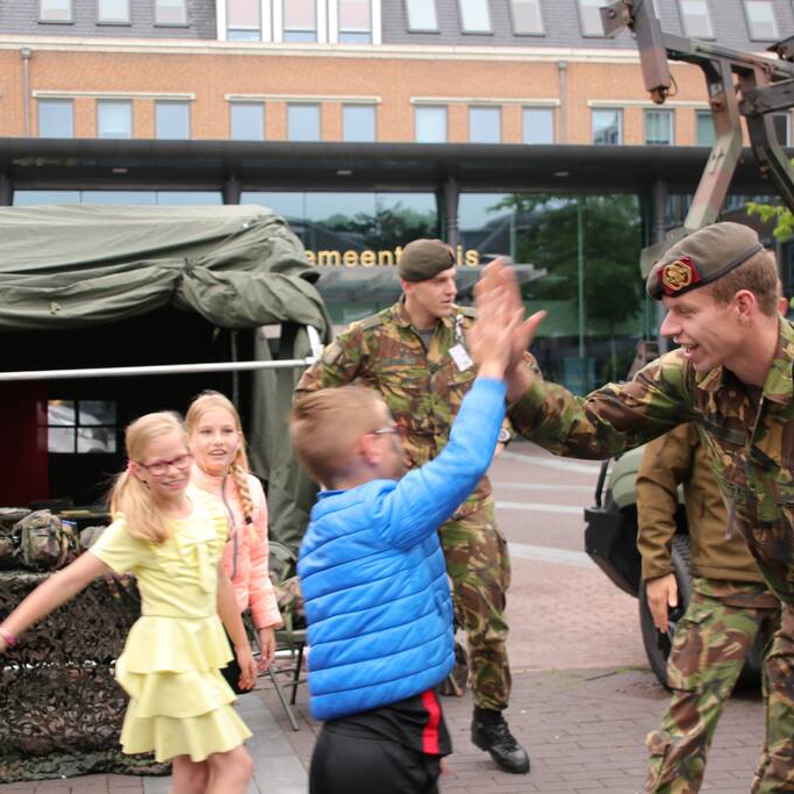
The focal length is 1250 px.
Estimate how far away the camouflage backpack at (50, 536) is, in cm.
548.4
